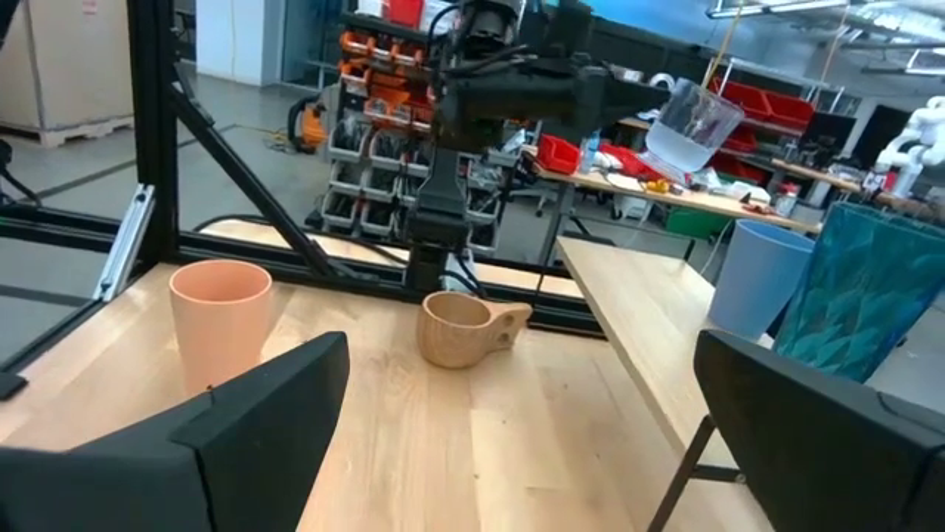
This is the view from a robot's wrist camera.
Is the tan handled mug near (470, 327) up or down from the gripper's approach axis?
Down.
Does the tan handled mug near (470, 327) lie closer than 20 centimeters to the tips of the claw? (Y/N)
N.
